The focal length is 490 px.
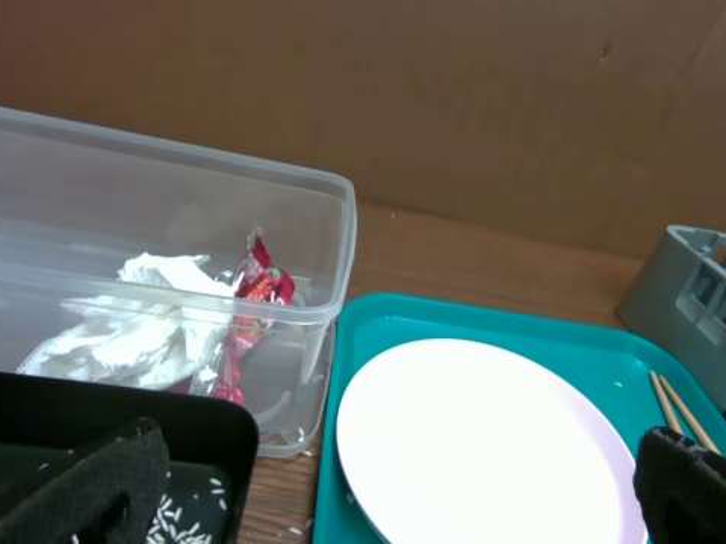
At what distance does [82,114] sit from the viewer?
602 mm

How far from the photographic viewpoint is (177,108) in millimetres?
586

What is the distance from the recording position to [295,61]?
546 millimetres

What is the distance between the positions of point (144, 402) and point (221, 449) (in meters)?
0.045

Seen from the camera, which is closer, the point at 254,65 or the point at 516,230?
the point at 254,65

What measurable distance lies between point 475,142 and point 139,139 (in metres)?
0.360

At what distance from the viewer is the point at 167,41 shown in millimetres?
550

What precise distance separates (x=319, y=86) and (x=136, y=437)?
0.525m

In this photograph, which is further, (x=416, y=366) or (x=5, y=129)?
(x=5, y=129)

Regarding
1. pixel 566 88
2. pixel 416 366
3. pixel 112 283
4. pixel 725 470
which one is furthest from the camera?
pixel 566 88

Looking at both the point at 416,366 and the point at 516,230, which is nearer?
the point at 416,366

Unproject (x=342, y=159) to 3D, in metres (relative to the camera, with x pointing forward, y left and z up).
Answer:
(0.596, 0.023, 0.136)

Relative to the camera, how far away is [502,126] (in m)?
0.558

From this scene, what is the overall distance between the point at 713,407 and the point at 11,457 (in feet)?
1.516

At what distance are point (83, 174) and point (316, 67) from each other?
0.272 m

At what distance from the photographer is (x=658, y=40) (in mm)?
499

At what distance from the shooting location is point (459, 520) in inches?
10.16

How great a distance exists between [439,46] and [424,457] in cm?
42.5

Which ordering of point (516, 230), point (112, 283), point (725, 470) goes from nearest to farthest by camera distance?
point (725, 470), point (112, 283), point (516, 230)

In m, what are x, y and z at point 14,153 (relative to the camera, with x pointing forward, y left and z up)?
(0.380, 0.255, 0.087)

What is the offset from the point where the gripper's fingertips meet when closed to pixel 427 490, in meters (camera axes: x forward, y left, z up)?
(0.175, -0.029, -0.088)

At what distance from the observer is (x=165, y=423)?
0.257m

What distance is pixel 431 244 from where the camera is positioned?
1.812ft

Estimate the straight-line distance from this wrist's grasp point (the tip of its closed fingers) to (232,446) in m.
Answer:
0.187

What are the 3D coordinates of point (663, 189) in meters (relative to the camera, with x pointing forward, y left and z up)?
(0.580, -0.374, 0.103)

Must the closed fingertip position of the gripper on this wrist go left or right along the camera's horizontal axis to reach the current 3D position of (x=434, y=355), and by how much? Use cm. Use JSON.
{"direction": "right", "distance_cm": 4.5}

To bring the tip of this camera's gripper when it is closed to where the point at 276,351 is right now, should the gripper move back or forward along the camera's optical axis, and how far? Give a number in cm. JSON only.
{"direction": "forward", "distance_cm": 15.2}
